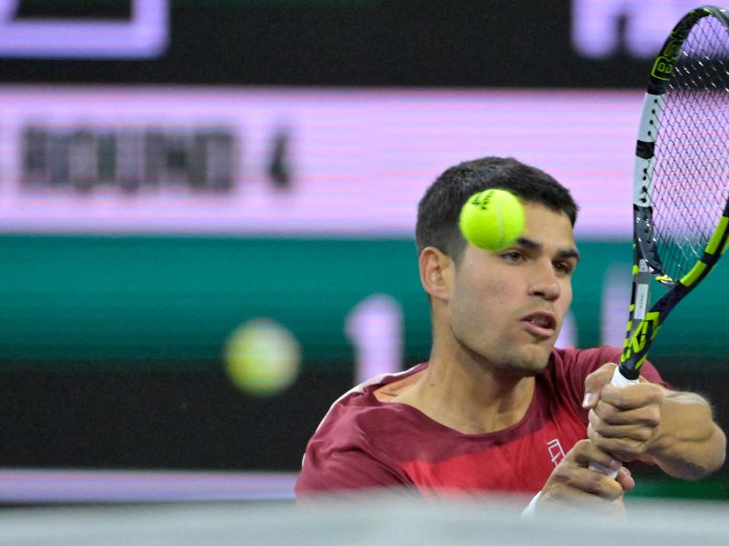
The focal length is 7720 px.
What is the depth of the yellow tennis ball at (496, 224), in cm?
655.0
